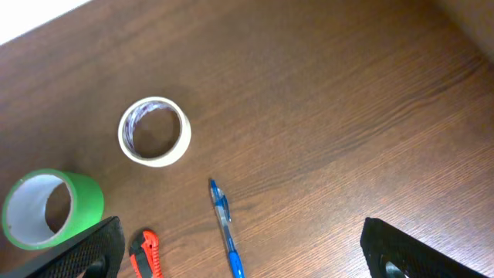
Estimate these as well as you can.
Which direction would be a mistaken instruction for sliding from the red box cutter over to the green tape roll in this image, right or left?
Right

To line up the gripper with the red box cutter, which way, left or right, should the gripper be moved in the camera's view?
Left

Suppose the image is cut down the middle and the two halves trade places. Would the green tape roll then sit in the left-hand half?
No

